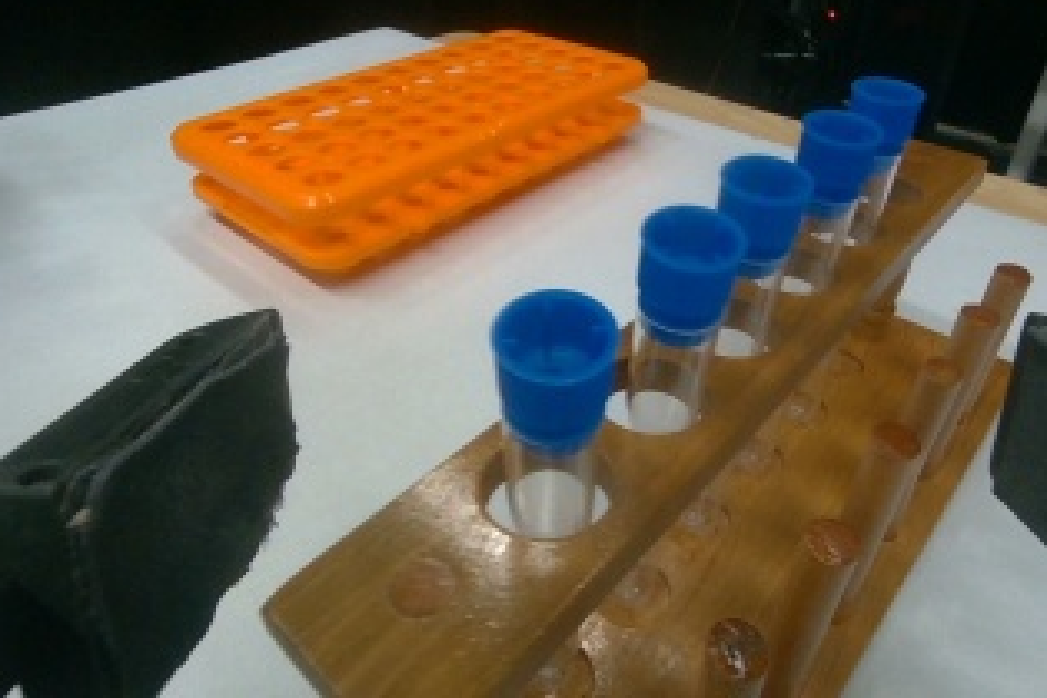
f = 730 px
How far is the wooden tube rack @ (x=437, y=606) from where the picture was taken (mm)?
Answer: ~104 mm
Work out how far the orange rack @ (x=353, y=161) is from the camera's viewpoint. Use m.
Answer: ~0.33 m
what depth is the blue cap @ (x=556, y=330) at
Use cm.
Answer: ~10 cm
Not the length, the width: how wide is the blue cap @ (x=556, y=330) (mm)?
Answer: ~15 mm
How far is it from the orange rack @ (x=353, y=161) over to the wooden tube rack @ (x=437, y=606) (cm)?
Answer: ~26 cm
